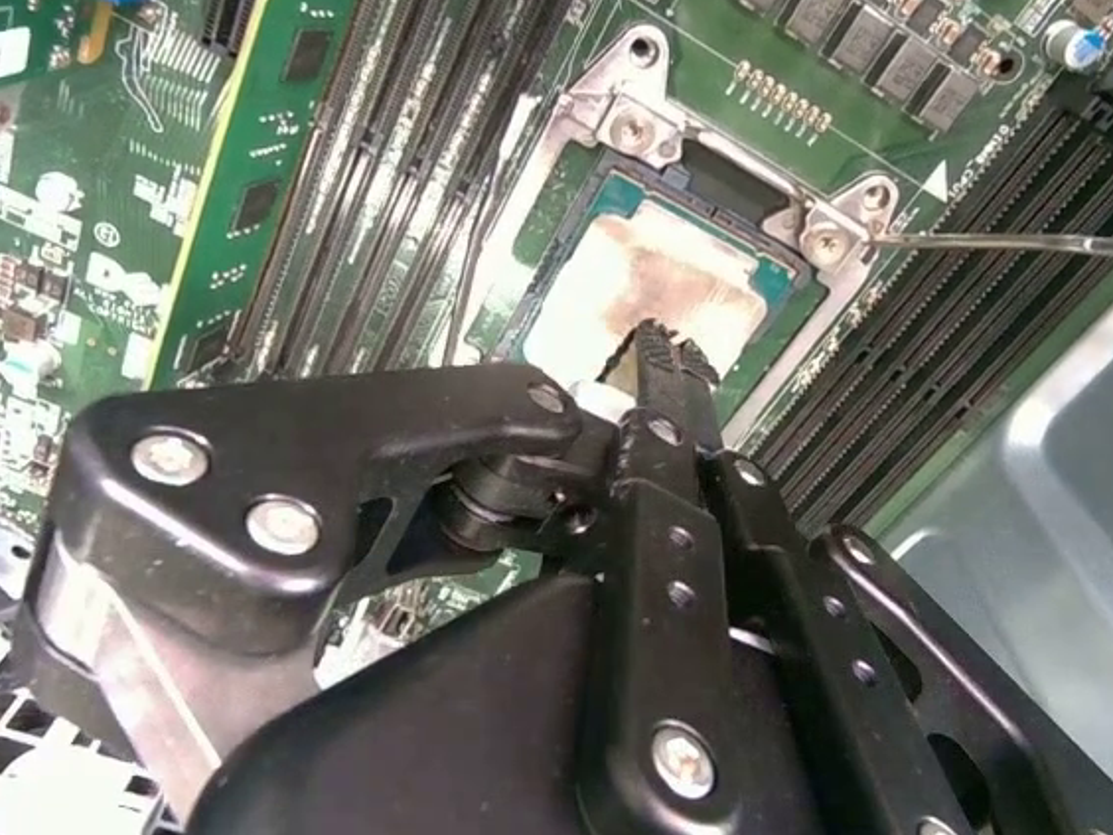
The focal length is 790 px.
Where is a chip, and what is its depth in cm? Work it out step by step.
Position in the image: (261, 196)
Edges: (247, 230), (265, 180)
Apparent size = sqrt((265 - 247)^2 + (230 - 180)^2) = 53 px
True size: about 1.0 cm
Depth = focal length * true size / apparent size = 790 * 1.0 / 53 = 14.9 cm
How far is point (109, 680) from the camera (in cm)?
6.7
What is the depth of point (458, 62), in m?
0.146
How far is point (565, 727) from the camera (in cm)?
6.7
